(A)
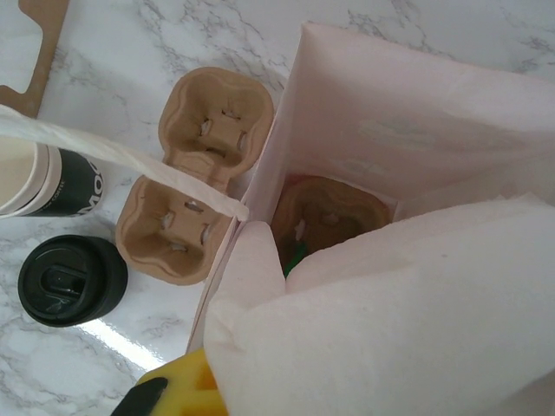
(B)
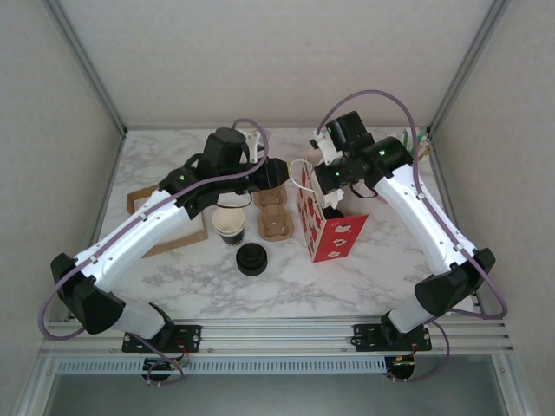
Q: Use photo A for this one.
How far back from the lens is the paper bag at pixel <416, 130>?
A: approximately 5.9 in
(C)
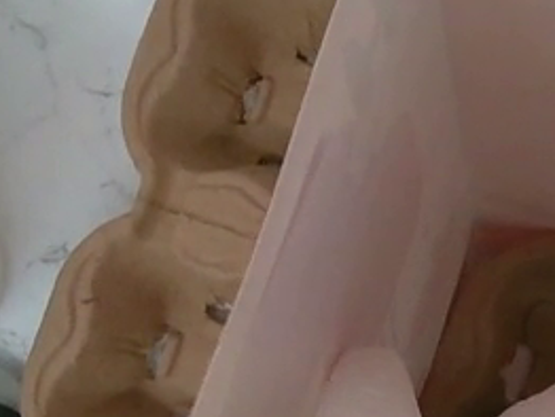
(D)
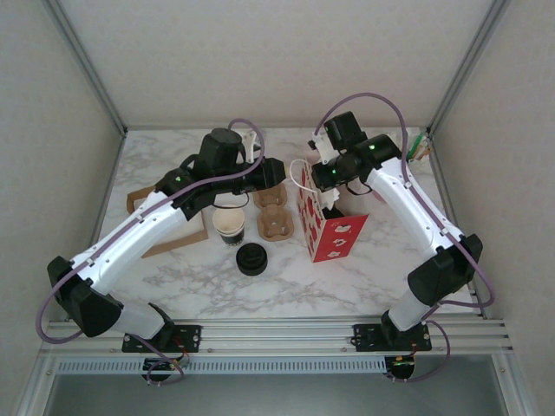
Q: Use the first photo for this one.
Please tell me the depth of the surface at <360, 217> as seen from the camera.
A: approximately 13.2 in
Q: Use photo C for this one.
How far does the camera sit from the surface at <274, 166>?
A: approximately 13.6 in
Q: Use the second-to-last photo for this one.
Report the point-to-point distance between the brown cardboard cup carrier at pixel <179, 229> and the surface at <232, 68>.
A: approximately 2.9 in
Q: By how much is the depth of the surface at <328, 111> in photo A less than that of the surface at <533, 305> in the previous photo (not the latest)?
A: 5.1 in
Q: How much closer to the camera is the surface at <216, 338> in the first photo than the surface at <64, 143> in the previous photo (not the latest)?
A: 12.4 in
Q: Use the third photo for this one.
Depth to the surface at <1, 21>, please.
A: approximately 15.8 in
